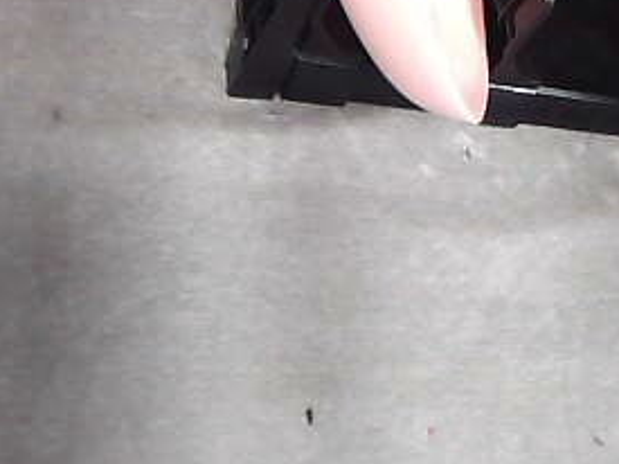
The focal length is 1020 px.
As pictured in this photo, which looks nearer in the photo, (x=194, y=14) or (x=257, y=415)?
(x=257, y=415)

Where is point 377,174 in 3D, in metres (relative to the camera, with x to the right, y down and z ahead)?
(0.024, -0.021, 0.370)

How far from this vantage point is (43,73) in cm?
34.4

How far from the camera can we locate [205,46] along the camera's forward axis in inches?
14.43

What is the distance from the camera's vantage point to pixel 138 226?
1.103 ft

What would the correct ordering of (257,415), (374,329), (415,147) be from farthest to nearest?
(415,147), (374,329), (257,415)

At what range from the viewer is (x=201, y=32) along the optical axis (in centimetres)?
36.8

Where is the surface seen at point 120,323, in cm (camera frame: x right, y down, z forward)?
(-5.6, 2.8, 32.4)

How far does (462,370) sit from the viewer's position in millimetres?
353

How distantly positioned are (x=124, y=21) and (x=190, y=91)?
0.031 metres

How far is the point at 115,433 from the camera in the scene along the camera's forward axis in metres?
0.312

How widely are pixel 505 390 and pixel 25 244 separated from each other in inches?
6.44

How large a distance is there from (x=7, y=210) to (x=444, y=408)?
15.1cm

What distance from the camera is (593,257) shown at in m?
0.387

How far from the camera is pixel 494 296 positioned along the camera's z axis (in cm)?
36.7

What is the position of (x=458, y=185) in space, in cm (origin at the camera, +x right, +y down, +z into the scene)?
(5.5, -1.8, 38.0)

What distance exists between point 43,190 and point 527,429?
0.582 ft

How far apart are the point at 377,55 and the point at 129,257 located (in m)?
0.107

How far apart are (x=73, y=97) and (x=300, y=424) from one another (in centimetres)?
12.6

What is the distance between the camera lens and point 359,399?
338mm

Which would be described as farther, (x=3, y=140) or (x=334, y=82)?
(x=334, y=82)

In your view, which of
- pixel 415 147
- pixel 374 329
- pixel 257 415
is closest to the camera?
pixel 257 415
